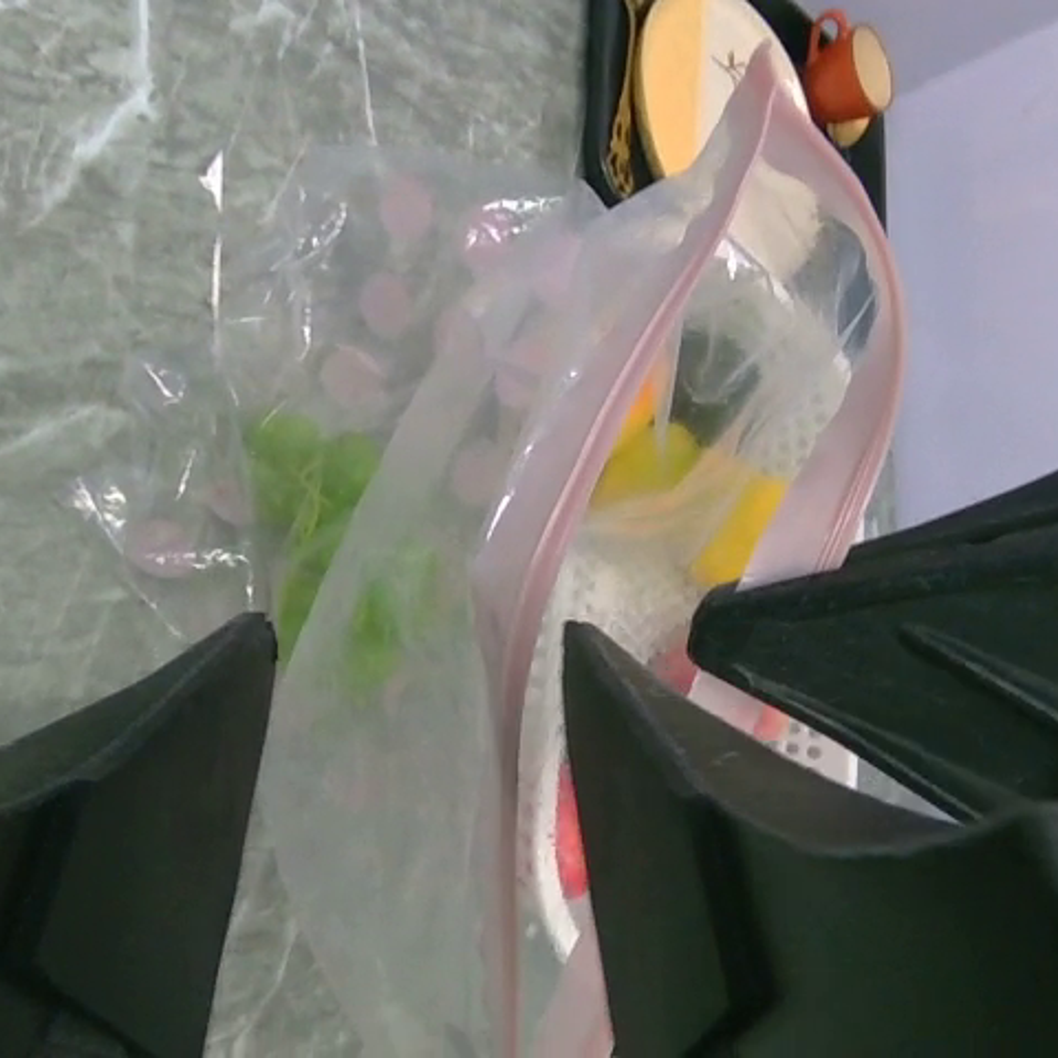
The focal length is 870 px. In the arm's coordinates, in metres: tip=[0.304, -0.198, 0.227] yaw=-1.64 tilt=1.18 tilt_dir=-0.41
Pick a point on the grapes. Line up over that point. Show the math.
Grapes: pixel (327, 497)
Where the gripper would land: (63, 655)
Error right in the picture ≈ 0.103 m
Error up in the picture ≈ 0.073 m
Picture right, in the arm's axes = (cos(yaw), sin(yaw)) = (cos(-1.64), sin(-1.64)) = (-0.069, -0.998)
Picture up, in the arm's axes = (-sin(yaw), cos(yaw)) = (0.998, -0.069)
Move = error right * picture right + error up * picture up = 0.103 * (-0.069, -0.998) + 0.073 * (0.998, -0.069) = (0.066, -0.108) m
New position = tip + move = (0.304, -0.198) + (0.066, -0.108) = (0.370, -0.306) m
Length of the move = sqrt(0.066^2 + (-0.108)^2) = 0.127 m
Lined up before the move (within 0.02 m)? 0.127 >= 0.02, so no
